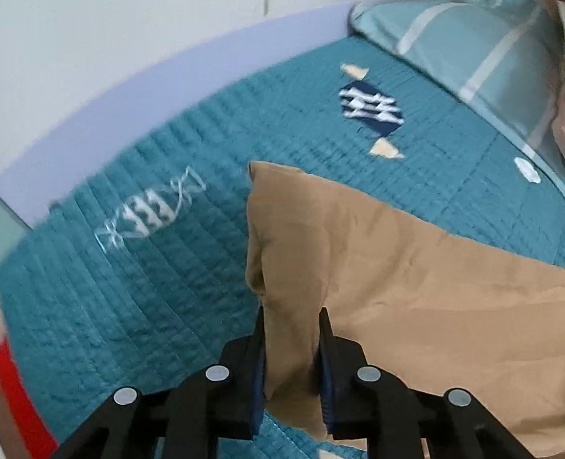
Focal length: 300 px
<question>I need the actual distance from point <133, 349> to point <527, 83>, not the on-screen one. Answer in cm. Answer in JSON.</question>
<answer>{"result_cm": 52.8}</answer>
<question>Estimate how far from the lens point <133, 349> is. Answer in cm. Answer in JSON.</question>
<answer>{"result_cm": 17.7}</answer>
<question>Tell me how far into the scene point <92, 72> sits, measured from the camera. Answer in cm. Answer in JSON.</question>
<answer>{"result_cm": 20.4}</answer>
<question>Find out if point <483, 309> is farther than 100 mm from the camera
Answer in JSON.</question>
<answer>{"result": true}</answer>
